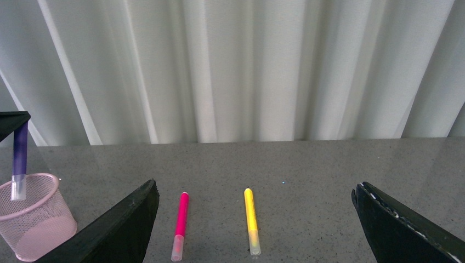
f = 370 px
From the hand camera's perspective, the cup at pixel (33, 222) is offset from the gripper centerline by 8.6in down.
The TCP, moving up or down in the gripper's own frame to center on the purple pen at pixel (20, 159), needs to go 5.4in down.
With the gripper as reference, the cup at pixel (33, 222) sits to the left.
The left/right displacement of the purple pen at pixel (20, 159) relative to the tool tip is 8.6in left.
